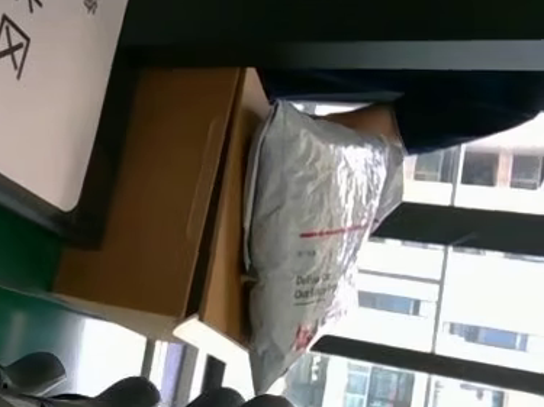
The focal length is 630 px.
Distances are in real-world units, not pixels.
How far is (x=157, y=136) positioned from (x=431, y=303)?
9.443 ft

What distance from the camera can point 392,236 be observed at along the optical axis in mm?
3313

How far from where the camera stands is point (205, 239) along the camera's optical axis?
47.5 cm

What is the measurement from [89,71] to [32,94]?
70 mm

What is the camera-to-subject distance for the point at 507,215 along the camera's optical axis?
3188 mm

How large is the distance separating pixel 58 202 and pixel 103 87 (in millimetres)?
100

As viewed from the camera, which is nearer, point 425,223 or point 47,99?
point 47,99

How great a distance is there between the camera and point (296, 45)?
462 millimetres

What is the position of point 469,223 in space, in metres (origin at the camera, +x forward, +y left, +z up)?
(3.229, -0.906, -0.102)

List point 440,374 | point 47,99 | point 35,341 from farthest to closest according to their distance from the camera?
point 440,374 > point 35,341 > point 47,99

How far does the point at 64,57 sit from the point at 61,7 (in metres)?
0.031

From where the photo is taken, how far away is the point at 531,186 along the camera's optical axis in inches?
125.40

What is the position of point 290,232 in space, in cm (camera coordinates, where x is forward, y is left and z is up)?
(51.6, -1.3, -2.3)

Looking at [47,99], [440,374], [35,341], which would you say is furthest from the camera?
[440,374]

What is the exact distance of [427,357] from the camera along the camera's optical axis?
3139 millimetres

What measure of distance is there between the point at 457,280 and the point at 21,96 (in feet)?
9.972

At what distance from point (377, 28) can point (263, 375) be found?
0.939 feet

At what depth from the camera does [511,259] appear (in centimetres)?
315.5

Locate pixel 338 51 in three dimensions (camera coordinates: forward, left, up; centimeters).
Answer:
(46.3, -4.3, 10.6)

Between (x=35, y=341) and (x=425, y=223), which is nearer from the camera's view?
(x=35, y=341)

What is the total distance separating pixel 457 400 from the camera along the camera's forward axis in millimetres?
3058

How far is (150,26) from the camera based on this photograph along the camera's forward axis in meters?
0.482

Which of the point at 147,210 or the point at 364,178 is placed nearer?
the point at 147,210
